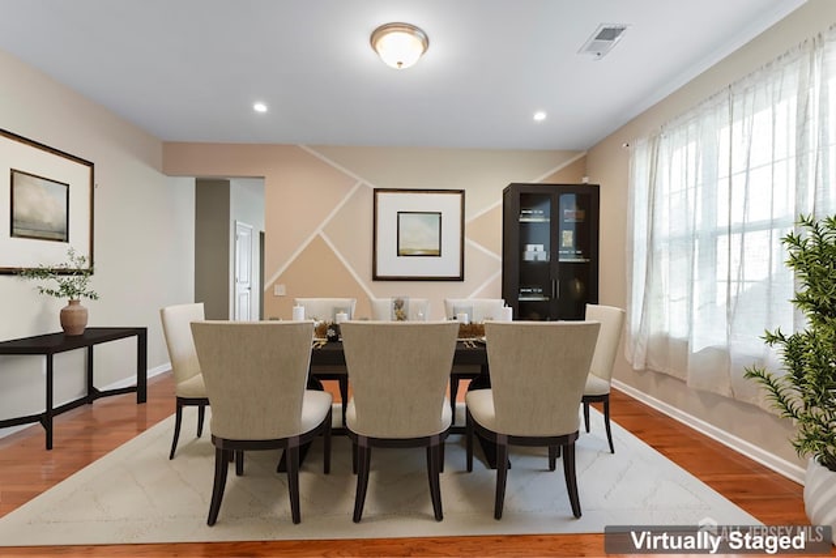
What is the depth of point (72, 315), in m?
3.221
